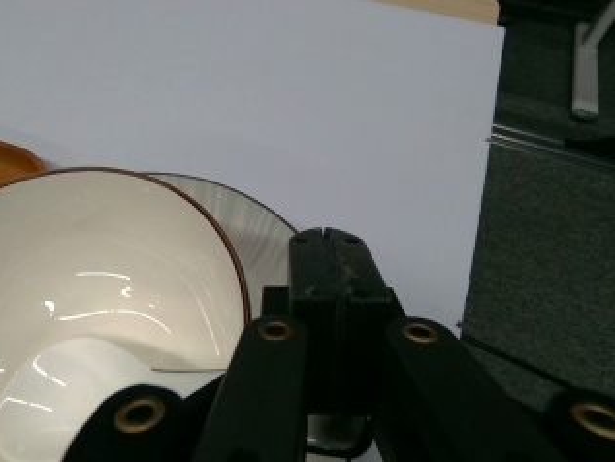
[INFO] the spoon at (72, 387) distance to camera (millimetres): 145
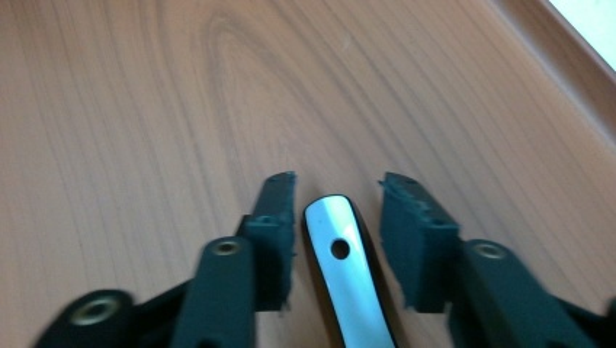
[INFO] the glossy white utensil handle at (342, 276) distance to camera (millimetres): 98
